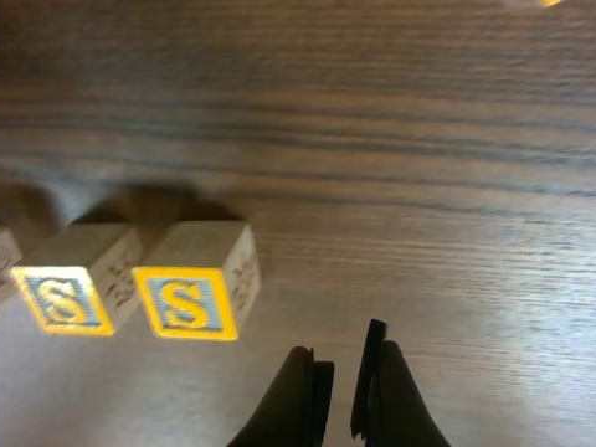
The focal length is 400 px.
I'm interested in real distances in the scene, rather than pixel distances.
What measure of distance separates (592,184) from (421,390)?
111 mm

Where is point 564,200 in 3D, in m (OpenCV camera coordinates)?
(0.086, -0.007, 0.125)

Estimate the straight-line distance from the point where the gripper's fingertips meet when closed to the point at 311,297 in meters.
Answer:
0.070

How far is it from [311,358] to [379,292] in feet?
0.261

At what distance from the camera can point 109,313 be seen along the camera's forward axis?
0.147m

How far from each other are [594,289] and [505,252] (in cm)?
3.6

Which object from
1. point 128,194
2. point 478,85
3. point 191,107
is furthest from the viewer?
point 128,194

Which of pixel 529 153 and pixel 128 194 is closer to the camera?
pixel 529 153

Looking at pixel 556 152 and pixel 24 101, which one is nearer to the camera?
pixel 556 152

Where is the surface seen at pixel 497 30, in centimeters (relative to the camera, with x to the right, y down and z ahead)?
(5.5, -5.3, 10.7)

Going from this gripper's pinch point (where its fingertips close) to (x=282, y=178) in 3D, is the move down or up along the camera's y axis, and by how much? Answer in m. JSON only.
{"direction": "up", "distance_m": 0.050}

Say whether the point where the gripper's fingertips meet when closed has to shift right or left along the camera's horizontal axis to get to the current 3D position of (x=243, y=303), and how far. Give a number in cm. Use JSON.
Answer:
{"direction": "left", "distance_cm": 2.4}

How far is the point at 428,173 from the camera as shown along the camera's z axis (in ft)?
0.428

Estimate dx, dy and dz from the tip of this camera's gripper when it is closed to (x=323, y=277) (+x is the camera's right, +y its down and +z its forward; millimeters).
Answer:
(6, -13, 64)

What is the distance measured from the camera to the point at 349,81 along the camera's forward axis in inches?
4.78

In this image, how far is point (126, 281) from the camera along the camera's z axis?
0.157 meters

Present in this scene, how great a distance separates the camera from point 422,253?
0.145 metres

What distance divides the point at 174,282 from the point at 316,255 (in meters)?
0.052

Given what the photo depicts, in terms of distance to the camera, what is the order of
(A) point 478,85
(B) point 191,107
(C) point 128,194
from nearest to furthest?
(A) point 478,85, (B) point 191,107, (C) point 128,194

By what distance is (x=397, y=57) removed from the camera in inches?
4.55

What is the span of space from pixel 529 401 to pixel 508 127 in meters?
0.125

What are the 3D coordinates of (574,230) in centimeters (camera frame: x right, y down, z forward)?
(9.3, 0.2, 13.0)

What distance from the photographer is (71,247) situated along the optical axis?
0.150 meters

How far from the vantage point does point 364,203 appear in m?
0.140

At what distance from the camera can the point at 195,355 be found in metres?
0.195

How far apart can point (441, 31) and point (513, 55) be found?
0.021m

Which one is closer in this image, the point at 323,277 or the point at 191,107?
the point at 191,107
